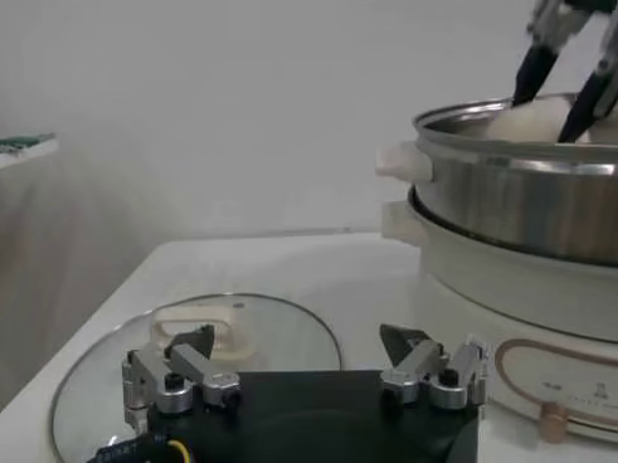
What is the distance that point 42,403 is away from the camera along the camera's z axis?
373 millimetres

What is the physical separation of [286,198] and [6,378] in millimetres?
786

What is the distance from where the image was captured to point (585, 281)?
0.267 metres

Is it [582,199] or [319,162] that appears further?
[319,162]

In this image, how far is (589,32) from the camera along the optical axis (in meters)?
0.599

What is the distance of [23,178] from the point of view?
0.714 metres

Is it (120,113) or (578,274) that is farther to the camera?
(120,113)

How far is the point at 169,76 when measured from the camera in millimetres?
644

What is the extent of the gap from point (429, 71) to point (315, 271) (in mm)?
341

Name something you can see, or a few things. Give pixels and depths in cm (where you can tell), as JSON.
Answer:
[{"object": "steamer", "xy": [550, 190], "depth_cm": 25.9}, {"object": "glass cover", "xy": [116, 379]}]

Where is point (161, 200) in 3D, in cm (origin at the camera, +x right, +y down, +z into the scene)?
(-26.4, -5.5, 71.9)

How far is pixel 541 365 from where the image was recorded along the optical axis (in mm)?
300

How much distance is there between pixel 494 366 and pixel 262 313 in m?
0.256

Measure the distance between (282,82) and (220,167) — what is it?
173mm

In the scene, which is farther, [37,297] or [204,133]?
[37,297]

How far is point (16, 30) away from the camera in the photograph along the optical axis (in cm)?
62.8

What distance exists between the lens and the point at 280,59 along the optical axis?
62.9 centimetres

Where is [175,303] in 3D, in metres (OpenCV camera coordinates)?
(-0.174, 0.094, 0.525)
